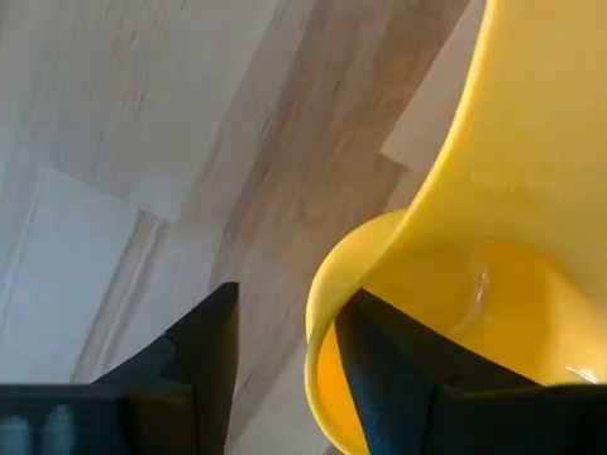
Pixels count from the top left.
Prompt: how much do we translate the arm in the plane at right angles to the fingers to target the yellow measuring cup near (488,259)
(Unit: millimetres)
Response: Lining the jaws up with the yellow measuring cup near (488,259) requires a translation of 56 millimetres to the right and 8 millimetres up.

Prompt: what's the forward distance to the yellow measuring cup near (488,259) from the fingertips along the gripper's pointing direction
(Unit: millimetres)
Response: The approach depth from the fingertips to the yellow measuring cup near (488,259) is about 10 millimetres.

